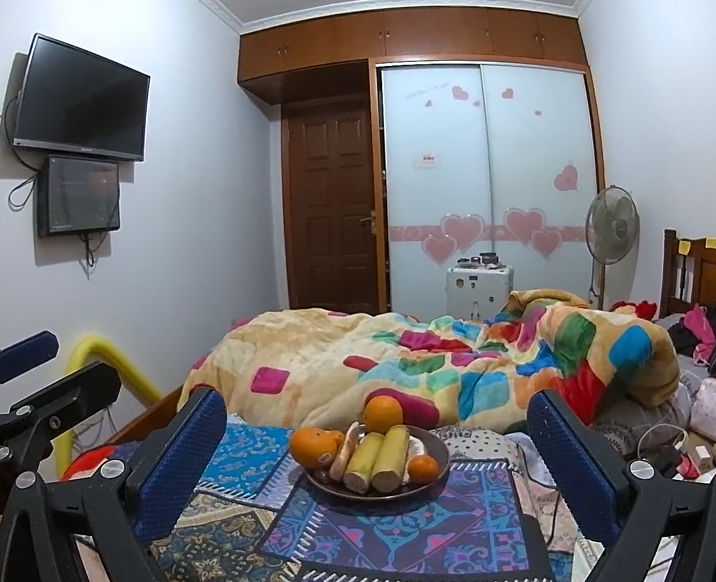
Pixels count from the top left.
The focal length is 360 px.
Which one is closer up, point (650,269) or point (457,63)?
Point (650,269) is nearer the lens.
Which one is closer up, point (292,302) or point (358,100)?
Point (358,100) is nearer the lens.
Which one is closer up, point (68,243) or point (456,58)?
Point (68,243) is nearer the lens.
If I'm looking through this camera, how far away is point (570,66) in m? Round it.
Looks like 1.8 meters.
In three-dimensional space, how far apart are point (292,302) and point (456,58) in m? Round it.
About 2.4 meters apart.
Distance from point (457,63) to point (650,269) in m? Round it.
Roughly 1.7 meters.
